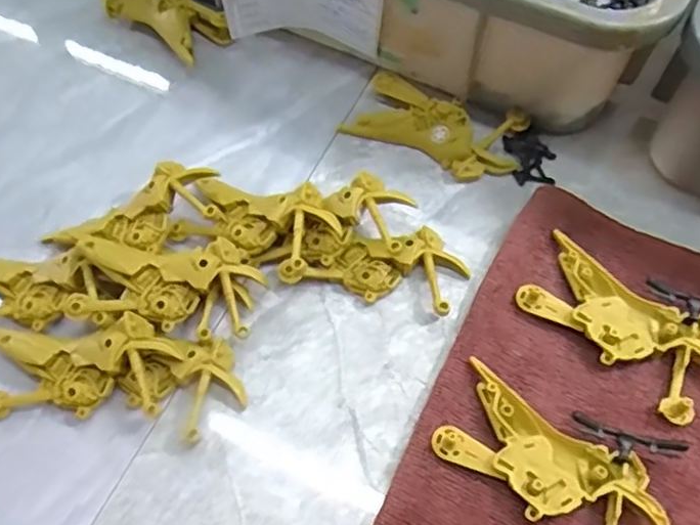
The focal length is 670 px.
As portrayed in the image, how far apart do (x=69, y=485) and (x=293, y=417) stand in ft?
0.37

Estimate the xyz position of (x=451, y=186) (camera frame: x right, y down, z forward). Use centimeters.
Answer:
(6.0, -4.4, 39.6)

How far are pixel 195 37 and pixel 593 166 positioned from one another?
26.7 cm

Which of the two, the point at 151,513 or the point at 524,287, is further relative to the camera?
the point at 524,287

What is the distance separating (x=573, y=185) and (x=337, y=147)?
141mm

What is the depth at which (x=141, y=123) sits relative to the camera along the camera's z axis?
42.1 centimetres

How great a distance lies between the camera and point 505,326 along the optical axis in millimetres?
344

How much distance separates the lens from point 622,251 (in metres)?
0.37

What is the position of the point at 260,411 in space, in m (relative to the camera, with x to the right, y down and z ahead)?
(-0.045, 0.075, 0.329)

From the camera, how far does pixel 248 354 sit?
34.4cm

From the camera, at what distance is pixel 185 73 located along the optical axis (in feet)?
1.44

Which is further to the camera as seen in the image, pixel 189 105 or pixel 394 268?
pixel 189 105

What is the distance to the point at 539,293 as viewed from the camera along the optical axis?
34.8cm

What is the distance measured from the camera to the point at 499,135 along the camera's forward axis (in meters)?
0.40

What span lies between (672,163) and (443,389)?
0.635 ft

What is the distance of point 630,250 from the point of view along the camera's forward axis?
37.0 centimetres

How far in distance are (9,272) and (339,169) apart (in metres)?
0.20

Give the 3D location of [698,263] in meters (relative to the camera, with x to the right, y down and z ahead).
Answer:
(0.188, 0.001, 0.368)

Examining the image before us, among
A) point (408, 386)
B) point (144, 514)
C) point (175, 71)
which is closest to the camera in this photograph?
point (144, 514)

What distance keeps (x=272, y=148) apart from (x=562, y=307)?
0.20 meters

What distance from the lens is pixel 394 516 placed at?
29.4 centimetres

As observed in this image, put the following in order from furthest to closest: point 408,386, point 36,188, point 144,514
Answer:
point 36,188 → point 408,386 → point 144,514

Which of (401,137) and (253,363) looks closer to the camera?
(253,363)
